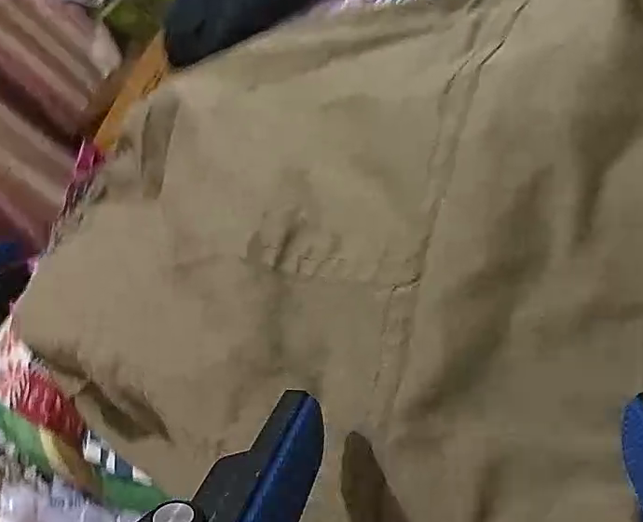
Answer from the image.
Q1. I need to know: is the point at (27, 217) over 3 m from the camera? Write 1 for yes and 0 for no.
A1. 0

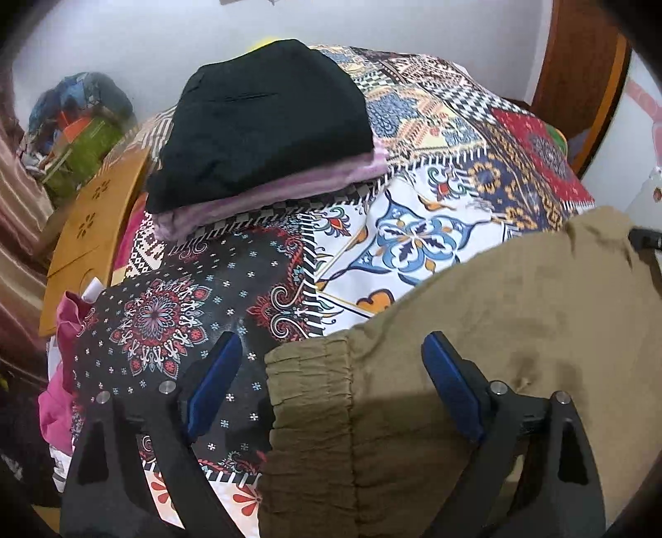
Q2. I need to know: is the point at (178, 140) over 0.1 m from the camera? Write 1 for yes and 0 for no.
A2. 1

